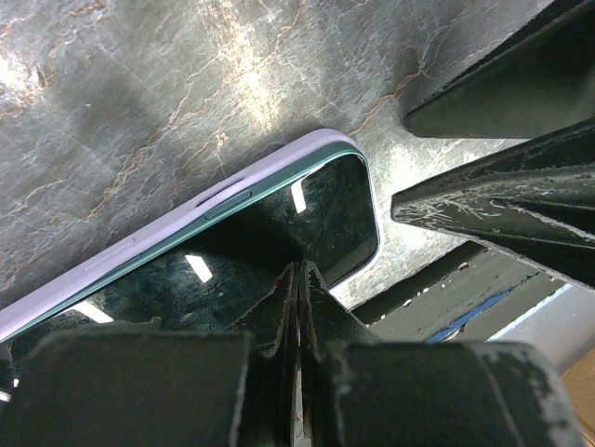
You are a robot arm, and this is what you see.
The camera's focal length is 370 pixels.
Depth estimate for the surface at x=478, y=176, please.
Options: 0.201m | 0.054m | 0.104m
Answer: 0.104m
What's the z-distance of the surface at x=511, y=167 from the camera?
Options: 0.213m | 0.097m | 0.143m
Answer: 0.097m
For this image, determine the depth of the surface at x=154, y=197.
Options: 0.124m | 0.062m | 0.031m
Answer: 0.124m
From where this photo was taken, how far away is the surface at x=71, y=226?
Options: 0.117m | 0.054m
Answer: 0.117m
